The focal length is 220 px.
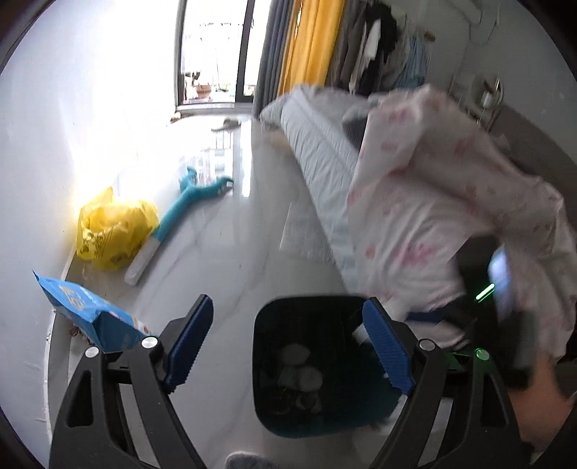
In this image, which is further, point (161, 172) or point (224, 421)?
point (161, 172)

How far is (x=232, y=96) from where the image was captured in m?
2.045

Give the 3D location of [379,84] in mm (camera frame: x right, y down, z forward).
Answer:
(835, -1394, 1512)

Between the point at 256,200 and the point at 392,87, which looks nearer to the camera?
the point at 256,200

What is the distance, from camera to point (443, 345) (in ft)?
0.720

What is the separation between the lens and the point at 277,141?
1.347 m

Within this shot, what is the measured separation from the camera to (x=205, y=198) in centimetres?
90.4

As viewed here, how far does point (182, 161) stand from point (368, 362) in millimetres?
1240

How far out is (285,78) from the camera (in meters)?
1.462

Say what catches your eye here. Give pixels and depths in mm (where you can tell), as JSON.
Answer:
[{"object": "yellow plastic bag", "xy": [112, 231], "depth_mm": 526}, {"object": "pink-printed quilt", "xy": [433, 217], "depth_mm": 297}, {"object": "blue snack packet", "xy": [87, 314]}, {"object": "long teal toy", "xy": [180, 206], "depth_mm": 796}, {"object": "bed", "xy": [325, 162], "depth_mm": 595}, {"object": "dark teal trash bin", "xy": [353, 397], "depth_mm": 417}]

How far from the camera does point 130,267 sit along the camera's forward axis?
57.3cm

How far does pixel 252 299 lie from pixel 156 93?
1567mm

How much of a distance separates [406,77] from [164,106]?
2.121 meters

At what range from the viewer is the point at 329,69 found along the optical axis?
1500mm

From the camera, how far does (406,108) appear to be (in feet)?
1.048

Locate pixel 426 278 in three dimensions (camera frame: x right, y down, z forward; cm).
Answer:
(20.5, 5.8, 27.8)

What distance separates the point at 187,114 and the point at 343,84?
142.1cm

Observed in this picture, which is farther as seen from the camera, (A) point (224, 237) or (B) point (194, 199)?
(B) point (194, 199)
